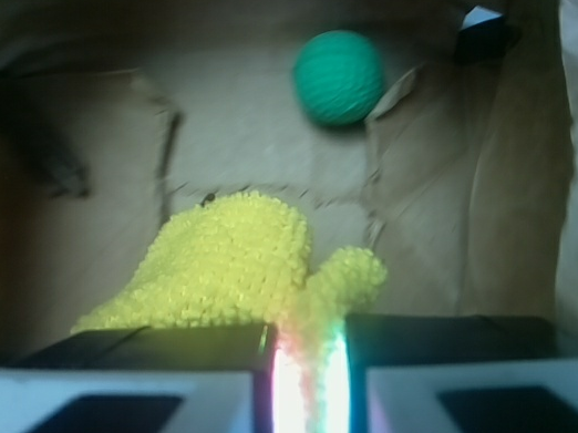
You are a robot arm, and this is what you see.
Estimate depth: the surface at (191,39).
17.7 centimeters
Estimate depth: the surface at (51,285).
17.9 centimeters
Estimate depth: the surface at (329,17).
16.7 centimeters
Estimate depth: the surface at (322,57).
14.5 centimeters
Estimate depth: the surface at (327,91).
14.8 centimeters
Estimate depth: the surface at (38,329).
17.8 centimeters
